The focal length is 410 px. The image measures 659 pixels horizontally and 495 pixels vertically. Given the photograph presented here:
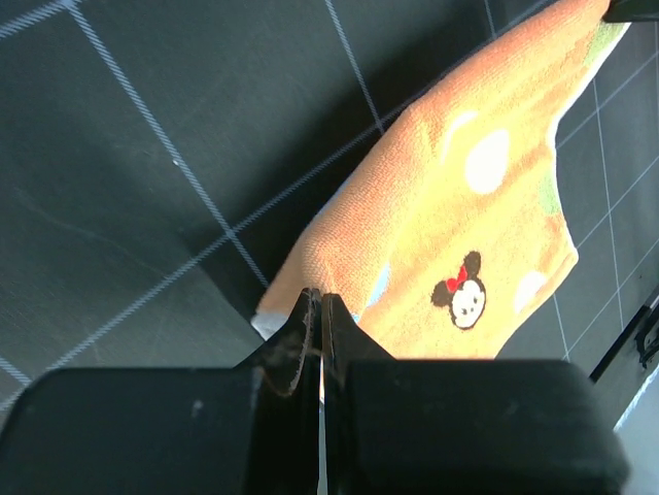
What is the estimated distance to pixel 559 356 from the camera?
0.410 m

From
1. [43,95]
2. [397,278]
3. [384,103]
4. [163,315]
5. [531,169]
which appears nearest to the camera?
[43,95]

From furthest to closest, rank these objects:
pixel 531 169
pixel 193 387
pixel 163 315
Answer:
pixel 531 169
pixel 163 315
pixel 193 387

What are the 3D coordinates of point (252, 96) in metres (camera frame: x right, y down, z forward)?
(-0.036, -0.071, 0.188)

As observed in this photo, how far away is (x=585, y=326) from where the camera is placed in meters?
0.426

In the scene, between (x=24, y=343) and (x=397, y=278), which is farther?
(x=397, y=278)

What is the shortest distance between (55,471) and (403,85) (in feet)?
0.783

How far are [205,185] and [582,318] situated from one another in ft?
1.341

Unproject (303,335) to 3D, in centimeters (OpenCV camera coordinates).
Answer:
(-0.7, 2.1, 9.9)

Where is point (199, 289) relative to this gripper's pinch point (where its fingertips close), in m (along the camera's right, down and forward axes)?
(-0.060, 0.001, 0.046)

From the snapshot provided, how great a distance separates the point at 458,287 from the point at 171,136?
0.208 meters

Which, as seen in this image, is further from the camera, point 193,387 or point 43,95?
point 43,95

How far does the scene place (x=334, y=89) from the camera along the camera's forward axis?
0.209 m

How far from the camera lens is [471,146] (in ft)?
0.827

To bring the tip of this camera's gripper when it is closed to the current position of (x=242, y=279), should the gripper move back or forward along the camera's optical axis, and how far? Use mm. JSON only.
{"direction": "forward", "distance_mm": 57}

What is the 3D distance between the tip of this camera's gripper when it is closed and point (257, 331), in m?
0.076

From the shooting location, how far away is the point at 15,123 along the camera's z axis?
0.145 m

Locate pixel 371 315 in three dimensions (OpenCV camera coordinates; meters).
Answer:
(0.025, 0.039, 0.244)

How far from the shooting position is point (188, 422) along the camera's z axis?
0.101 feet

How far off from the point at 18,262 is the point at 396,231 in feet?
0.493

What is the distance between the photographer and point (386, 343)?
10.14 inches

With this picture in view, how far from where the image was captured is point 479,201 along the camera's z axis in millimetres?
275

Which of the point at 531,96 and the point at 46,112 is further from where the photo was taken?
the point at 531,96

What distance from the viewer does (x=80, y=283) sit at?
0.168m

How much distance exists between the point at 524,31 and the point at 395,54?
65 millimetres

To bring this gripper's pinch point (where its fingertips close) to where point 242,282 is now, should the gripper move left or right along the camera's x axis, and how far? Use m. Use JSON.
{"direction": "left", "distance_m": 0.042}

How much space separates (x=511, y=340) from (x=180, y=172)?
308mm
